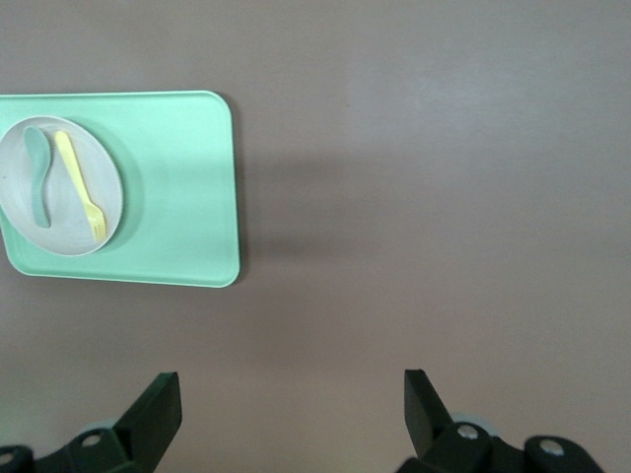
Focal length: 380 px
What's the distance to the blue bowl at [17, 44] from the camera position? I don't see a blue bowl.
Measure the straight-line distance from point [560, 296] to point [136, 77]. 61.5 cm
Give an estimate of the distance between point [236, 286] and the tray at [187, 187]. Around 15.5 cm.
